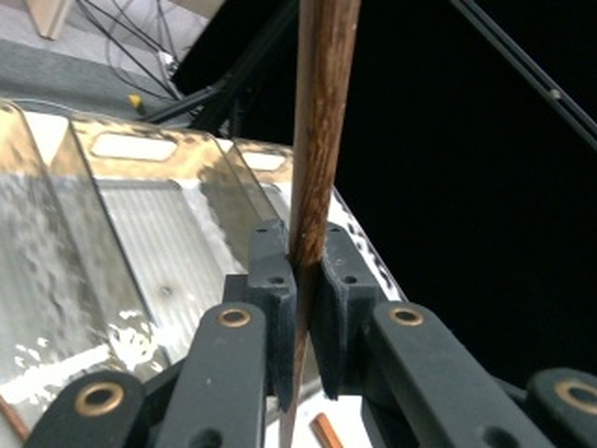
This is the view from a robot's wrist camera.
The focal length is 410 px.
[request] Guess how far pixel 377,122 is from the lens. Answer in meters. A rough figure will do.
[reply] 1.3
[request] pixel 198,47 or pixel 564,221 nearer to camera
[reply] pixel 564,221
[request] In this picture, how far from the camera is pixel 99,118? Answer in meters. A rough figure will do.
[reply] 0.3
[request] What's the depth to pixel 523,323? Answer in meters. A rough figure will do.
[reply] 1.2
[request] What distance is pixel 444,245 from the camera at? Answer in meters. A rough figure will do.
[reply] 1.3
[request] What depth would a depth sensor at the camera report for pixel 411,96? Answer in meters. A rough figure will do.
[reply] 1.3
